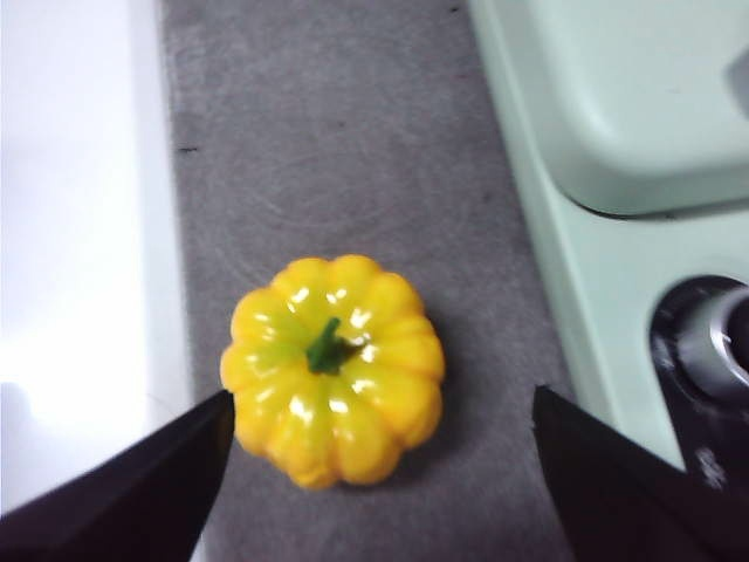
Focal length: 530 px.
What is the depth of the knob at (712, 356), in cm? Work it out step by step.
Actual span ≈ 3.1 cm
Endpoints: (712, 295), (712, 396)
Span in pixels = 396 − 295 = 101 px
Depth = focal length × actual span ÷ span in pixels = 530 × 3.1 ÷ 101 = 16.3 cm
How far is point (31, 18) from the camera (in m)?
0.270
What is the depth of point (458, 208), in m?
0.248
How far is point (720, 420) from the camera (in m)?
0.167
